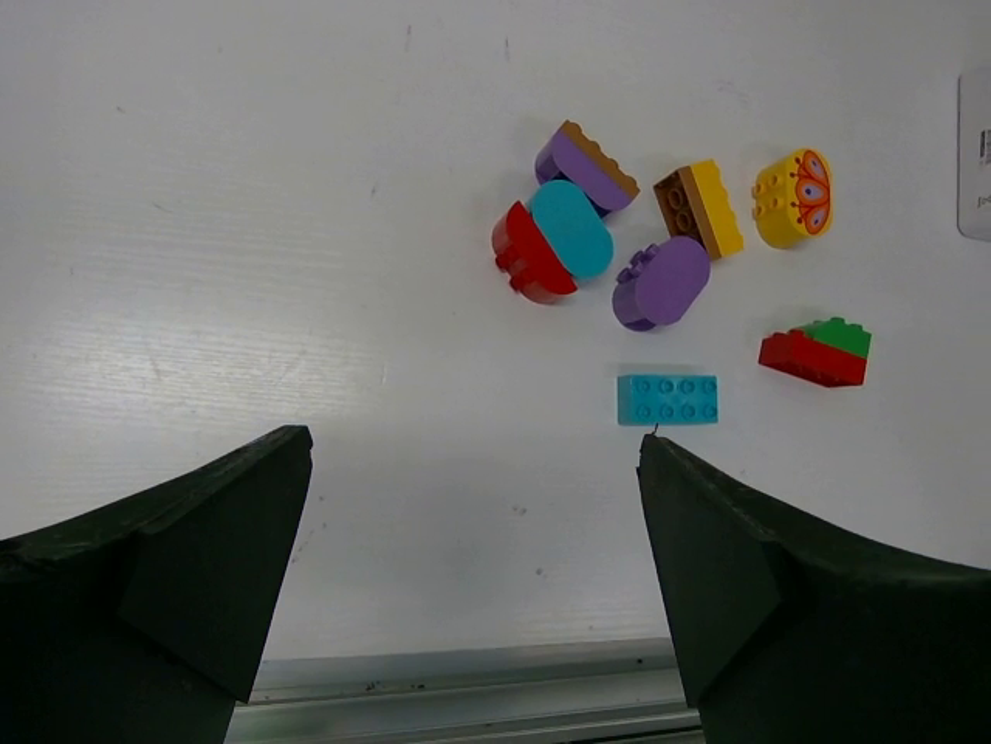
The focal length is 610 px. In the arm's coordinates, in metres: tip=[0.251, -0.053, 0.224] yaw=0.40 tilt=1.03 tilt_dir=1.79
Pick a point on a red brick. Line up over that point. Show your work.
Red brick: at (798, 358)
Spot straight below the gripper: (379, 446)
Offset right in the image ~ 0.269 m
Offset up in the image ~ 0.061 m
Image right, in the arm's axes = (cos(yaw), sin(yaw)) = (cos(0.40), sin(0.40)) = (0.921, 0.389)
Image up, in the arm's axes = (-sin(yaw), cos(yaw)) = (-0.389, 0.921)
Move = offset right * image right + offset up * image up = 0.269 * (0.921, 0.389) + 0.061 * (-0.389, 0.921) = (0.224, 0.161) m
Target = tip + move = (0.251, -0.053) + (0.224, 0.161) = (0.475, 0.108) m
Length of the move = sqrt(0.224**2 + 0.161**2) = 0.276 m
Lined up to begin with (within 0.02 m)? 0.276 >= 0.02, so no
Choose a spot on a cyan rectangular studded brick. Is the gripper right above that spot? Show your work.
Cyan rectangular studded brick: at (668, 397)
Spot straight below the gripper: (379, 446)
Offset right in the image ~ 0.177 m
Offset up in the image ~ 0.033 m
Image right, in the arm's axes = (cos(yaw), sin(yaw)) = (cos(0.40), sin(0.40)) = (0.921, 0.389)
Image up, in the arm's axes = (-sin(yaw), cos(yaw)) = (-0.389, 0.921)
Move = offset right * image right + offset up * image up = 0.177 * (0.921, 0.389) + 0.033 * (-0.389, 0.921) = (0.150, 0.099) m
Target = tip + move = (0.251, -0.053) + (0.150, 0.099) = (0.401, 0.046) m
Length of the move = sqrt(0.150**2 + 0.099**2) = 0.180 m
Lined up (within 0.02 m)? 0.180 >= 0.02, so no
